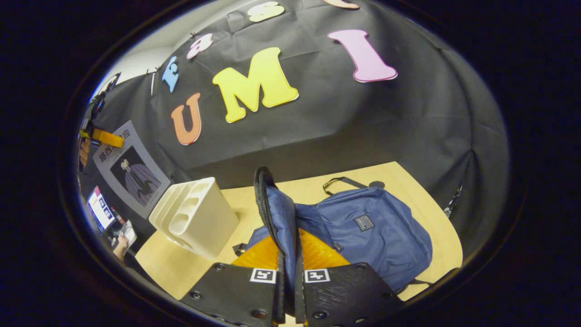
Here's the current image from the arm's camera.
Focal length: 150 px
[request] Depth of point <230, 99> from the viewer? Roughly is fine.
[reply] 54 centimetres.
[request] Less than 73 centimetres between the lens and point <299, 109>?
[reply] Yes.
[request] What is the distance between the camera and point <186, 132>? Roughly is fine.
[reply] 68 centimetres.
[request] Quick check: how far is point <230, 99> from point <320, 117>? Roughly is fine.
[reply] 40 centimetres.
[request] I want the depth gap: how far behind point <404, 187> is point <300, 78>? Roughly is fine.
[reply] 7 centimetres.
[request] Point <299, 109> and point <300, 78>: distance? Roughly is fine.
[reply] 14 centimetres.
